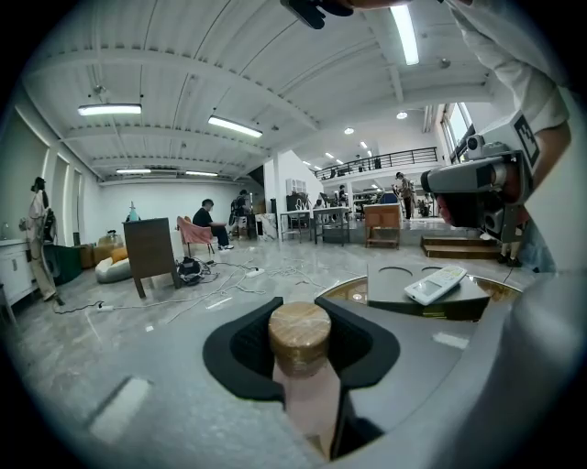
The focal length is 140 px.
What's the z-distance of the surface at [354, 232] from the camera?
That's 286.9 centimetres.
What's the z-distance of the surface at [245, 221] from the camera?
That's 446.4 centimetres.
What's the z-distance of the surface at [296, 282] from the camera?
That's 134.9 centimetres.
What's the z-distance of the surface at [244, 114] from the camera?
That's 230.0 centimetres.
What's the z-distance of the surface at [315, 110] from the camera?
That's 236.5 centimetres.
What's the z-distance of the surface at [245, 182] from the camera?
That's 599.4 centimetres.
